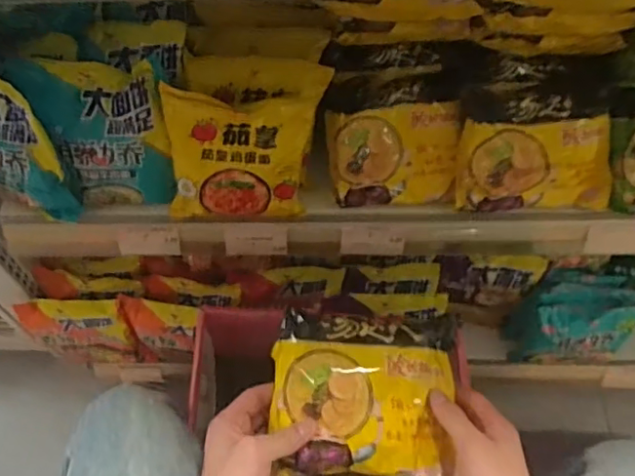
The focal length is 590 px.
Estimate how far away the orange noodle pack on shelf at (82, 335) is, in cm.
87.4
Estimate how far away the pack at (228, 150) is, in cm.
59.5
